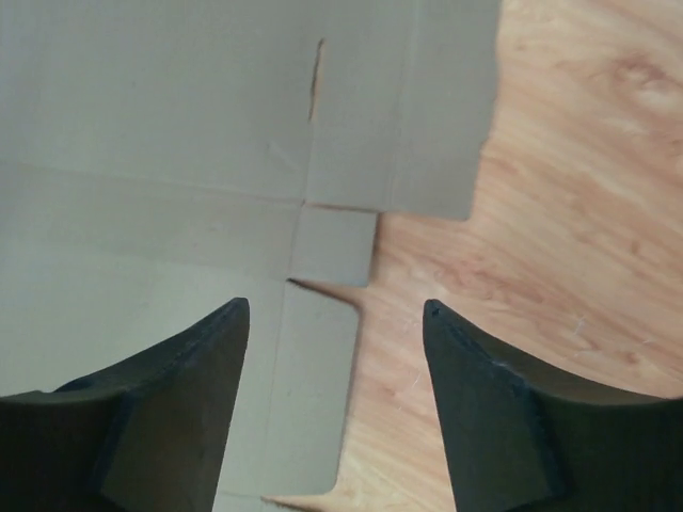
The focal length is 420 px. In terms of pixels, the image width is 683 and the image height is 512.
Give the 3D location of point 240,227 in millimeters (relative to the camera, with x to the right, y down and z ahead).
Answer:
(-75, -20, 319)

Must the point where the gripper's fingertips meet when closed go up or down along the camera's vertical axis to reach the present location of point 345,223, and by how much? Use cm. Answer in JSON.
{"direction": "up", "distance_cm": 4.2}

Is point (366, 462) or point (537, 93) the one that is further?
point (366, 462)

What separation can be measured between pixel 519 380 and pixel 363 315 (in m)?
0.242

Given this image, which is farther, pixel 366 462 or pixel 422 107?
pixel 366 462

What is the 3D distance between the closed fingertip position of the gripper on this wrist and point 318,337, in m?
0.178

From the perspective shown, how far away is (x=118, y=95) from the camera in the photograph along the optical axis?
0.318m

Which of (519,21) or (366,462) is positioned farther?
(366,462)

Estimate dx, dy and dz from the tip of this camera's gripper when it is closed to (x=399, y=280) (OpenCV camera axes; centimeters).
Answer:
(5.3, 0.1, 16.7)

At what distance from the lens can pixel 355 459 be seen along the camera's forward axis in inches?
12.91

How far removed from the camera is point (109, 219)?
0.325m

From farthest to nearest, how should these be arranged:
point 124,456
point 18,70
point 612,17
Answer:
point 18,70 → point 612,17 → point 124,456

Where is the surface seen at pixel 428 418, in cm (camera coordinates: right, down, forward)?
(7.0, 12.9, 32.2)

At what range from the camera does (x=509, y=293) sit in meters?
0.312

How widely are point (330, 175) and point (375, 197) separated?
38 mm

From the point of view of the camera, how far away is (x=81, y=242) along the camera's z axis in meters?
0.328

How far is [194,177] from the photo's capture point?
1.047 ft

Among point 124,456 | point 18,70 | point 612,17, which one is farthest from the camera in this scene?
point 18,70

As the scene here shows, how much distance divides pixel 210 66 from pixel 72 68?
11.0 cm

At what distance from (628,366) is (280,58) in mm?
351

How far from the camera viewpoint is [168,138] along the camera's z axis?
1.044ft

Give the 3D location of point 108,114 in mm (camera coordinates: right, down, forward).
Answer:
(-179, -108, 320)

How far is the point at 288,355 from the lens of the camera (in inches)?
12.73

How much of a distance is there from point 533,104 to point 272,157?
7.72 inches

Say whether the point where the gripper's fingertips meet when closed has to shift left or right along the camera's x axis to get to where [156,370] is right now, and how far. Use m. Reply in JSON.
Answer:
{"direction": "left", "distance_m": 0.031}

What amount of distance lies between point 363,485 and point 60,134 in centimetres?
36.7

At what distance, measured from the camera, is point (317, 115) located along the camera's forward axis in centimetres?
31.1
